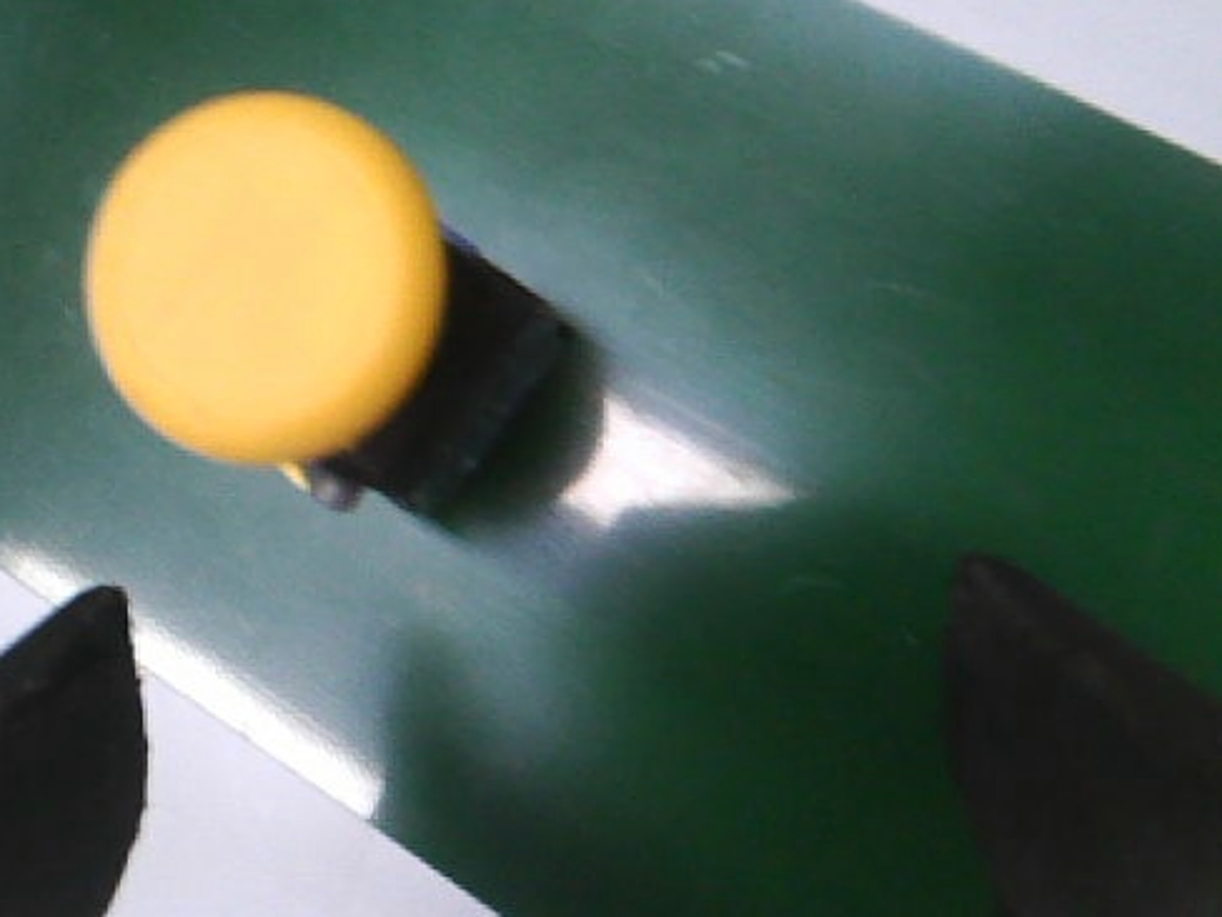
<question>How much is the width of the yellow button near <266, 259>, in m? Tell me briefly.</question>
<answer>The width across the yellow button near <266, 259> works out to 0.038 meters.</answer>
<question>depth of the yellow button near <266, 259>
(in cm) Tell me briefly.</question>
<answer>The yellow button near <266, 259> has a depth from the camera of 12.4 centimeters.</answer>
